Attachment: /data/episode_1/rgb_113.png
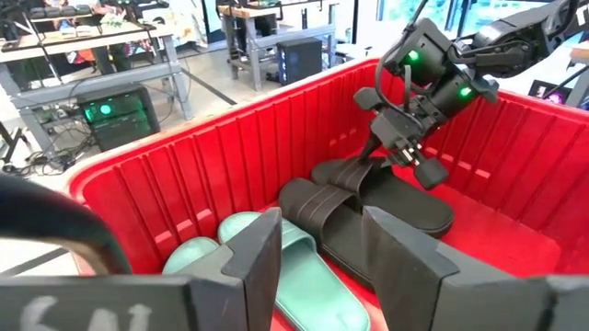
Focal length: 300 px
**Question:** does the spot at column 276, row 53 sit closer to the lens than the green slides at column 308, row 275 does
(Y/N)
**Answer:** N.

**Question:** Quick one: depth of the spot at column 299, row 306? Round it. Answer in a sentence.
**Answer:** The picture puts the spot at column 299, row 306 at a depth of 37 cm.

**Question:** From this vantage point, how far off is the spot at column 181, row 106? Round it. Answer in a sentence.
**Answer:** The z-distance from the camera to the spot at column 181, row 106 is 292 cm.

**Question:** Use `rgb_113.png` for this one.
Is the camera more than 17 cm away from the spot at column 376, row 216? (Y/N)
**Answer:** N.

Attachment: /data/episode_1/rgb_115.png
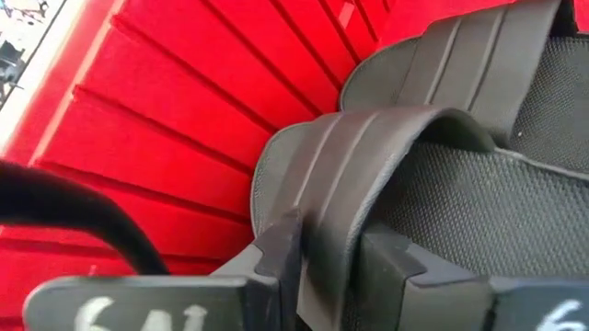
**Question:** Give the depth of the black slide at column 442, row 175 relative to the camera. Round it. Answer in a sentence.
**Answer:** From the viewpoint of this photo, the black slide at column 442, row 175 is 13 cm away.

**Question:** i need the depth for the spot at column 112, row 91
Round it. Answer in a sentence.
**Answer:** From the lens, the spot at column 112, row 91 is about 13 cm away.

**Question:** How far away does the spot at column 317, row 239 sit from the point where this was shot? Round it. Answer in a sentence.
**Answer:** The scene depth at the spot at column 317, row 239 is 10 cm.

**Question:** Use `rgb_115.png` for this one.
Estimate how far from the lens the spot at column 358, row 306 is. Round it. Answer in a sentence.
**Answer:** The estimated depth of the spot at column 358, row 306 from the camera is 9 cm.

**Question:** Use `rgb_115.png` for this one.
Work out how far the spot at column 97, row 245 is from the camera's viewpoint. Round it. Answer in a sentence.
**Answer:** Seen from the camera, the spot at column 97, row 245 lies at a depth of 14 cm.

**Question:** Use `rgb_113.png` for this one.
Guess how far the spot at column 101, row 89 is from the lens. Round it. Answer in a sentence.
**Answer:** The z-distance from the camera to the spot at column 101, row 89 is 236 cm.

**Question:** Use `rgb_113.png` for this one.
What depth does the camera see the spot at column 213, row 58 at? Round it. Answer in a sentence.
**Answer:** The spot at column 213, row 58 is at a depth of 470 cm.

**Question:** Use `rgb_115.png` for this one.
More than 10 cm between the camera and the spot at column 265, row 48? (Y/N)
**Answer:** Y.

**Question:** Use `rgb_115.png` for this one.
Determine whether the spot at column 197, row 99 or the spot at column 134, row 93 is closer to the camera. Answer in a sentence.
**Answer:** Of the spot at column 197, row 99 and the spot at column 134, row 93, the lower depth value goes to the spot at column 134, row 93.

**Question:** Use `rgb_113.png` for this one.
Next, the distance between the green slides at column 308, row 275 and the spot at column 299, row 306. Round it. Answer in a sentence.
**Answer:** In the real scene, the green slides at column 308, row 275 and the spot at column 299, row 306 are separated by 4 cm, point to point.

